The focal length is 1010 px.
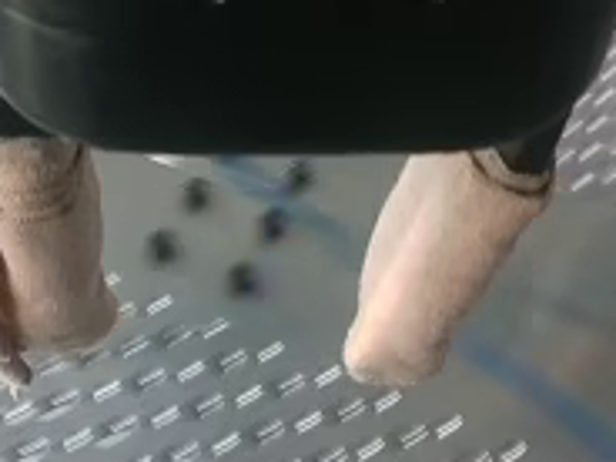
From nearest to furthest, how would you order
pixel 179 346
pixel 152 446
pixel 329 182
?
pixel 152 446, pixel 179 346, pixel 329 182

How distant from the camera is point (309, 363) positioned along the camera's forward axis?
33.4 centimetres

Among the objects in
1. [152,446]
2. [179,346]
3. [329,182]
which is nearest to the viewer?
[152,446]

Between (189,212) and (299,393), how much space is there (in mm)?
84

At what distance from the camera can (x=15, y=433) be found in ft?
0.965

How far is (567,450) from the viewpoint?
0.330 m

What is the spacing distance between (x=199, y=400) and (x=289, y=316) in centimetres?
4.7

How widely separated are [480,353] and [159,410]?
0.367 ft

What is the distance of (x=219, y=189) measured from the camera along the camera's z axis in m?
0.380

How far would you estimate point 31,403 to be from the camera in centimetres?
30.2

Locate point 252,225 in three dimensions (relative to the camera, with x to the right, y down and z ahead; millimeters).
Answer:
(-20, -2, 371)

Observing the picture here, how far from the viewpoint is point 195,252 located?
0.357 m

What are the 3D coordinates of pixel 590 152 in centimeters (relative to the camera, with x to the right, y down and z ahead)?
(11.5, -3.2, 43.6)

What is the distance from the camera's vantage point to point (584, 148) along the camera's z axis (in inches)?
17.19

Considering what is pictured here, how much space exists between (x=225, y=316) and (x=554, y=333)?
0.114 metres

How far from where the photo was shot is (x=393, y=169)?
40.6cm

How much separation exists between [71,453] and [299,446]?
0.226ft

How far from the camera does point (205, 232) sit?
36.4cm

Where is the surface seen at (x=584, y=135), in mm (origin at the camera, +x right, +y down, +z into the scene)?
(114, -40, 444)

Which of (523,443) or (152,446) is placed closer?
(152,446)

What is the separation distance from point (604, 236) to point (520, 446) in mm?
109
